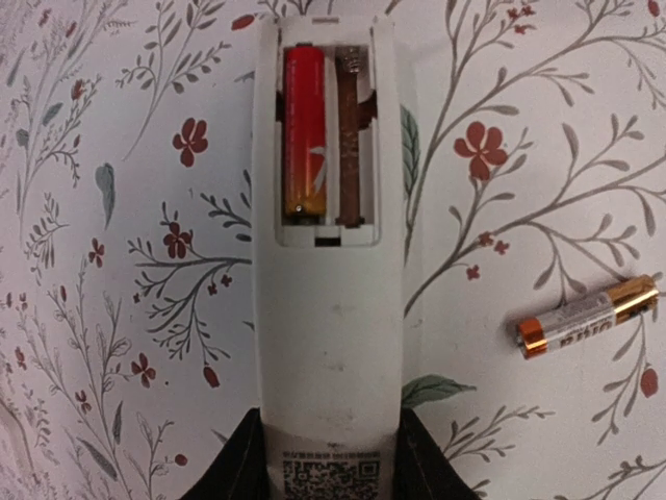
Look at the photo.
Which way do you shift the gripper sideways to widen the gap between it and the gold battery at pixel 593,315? left
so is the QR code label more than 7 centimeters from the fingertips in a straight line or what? no
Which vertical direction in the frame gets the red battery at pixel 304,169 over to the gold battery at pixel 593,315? down
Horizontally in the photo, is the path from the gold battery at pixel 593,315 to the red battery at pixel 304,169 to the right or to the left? left
